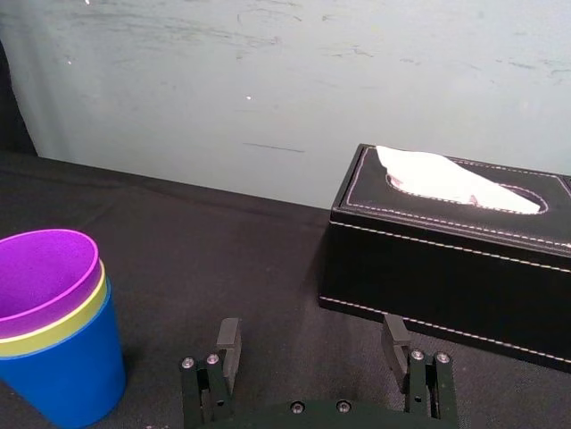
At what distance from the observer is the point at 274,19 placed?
0.557 metres

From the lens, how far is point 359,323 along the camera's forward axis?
277mm

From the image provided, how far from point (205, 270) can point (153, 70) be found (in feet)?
1.682

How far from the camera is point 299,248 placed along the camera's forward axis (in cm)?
35.1

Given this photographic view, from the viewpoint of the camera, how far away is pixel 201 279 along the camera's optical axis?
1.021ft

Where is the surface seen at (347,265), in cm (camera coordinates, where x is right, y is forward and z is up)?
(4.3, 25.6, -3.3)

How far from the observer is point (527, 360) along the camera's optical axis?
25.2 centimetres

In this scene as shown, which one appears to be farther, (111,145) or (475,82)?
(111,145)

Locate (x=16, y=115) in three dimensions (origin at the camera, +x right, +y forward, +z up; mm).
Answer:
(-551, 703, 211)

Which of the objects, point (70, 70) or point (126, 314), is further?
point (70, 70)

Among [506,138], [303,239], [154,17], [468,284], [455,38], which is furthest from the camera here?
[154,17]

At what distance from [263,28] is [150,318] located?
1.621 feet

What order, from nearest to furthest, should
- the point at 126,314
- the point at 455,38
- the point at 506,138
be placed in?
the point at 126,314
the point at 455,38
the point at 506,138

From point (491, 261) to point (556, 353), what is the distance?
0.092 meters

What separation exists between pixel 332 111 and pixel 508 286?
450 millimetres

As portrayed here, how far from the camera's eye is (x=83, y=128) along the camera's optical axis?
31.34 inches

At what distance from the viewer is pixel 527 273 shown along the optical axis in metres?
0.215

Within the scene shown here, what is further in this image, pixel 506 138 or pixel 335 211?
pixel 506 138

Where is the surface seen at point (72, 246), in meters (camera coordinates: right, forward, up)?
(-0.117, 0.188, -0.014)

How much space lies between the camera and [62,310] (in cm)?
15.3

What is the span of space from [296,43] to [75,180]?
389 millimetres

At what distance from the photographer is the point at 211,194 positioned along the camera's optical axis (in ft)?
1.409

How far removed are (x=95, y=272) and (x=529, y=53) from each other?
588 millimetres
